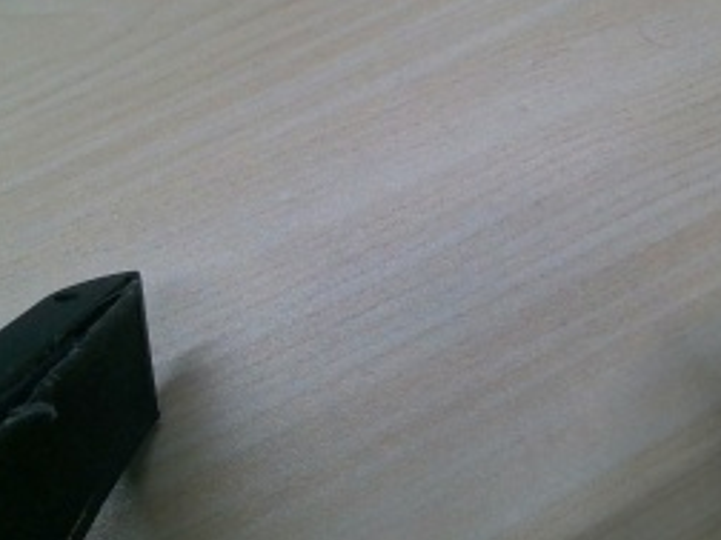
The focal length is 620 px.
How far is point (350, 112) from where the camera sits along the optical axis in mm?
123

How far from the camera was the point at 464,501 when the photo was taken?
91 millimetres

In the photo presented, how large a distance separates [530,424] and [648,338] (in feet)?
0.081

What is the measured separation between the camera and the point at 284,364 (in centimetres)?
10.2

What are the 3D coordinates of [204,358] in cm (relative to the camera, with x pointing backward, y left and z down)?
(-10.3, 2.5, 1.4)

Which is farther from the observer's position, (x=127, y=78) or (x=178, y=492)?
(x=127, y=78)

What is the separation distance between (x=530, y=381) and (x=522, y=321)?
0.010m

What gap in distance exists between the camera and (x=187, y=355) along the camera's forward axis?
103 mm

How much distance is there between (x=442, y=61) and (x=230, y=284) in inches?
2.49

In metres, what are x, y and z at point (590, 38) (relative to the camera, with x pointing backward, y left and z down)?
(-0.128, -0.049, -0.049)

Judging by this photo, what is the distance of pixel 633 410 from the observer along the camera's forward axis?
9.5 centimetres

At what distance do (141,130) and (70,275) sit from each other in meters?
0.032

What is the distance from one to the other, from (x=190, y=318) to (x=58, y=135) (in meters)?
0.050

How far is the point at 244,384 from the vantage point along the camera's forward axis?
0.330ft

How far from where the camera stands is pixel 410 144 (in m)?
0.119

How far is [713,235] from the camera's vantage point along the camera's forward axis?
0.107m

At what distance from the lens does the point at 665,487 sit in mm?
89

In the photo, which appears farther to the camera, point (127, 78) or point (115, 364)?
point (127, 78)

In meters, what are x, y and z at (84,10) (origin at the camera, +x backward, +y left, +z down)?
(-0.139, 0.061, -0.057)
